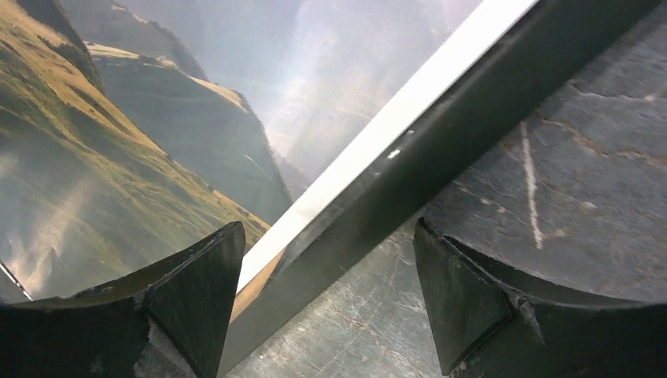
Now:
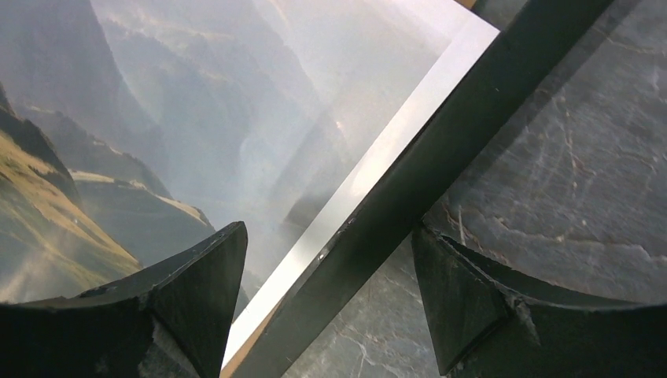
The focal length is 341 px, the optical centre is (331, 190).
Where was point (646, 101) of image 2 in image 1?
out of view
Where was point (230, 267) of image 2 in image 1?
on the gripper
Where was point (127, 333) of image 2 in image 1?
on the gripper
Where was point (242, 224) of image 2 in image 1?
on the gripper
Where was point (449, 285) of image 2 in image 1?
on the gripper
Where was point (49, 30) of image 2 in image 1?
out of view
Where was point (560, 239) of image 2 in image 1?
[650, 99]
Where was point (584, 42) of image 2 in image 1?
out of view
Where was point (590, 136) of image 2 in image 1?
out of view
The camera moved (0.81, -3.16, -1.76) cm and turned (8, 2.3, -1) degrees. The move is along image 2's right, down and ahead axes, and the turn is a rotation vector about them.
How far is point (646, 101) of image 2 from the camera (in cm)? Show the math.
Same point in image 1: out of view, so can't triangulate
Depth ≈ 11.7 cm
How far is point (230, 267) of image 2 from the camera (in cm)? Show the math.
Same point in image 1: it moves with the camera, so can't triangulate
Depth ≈ 12.6 cm
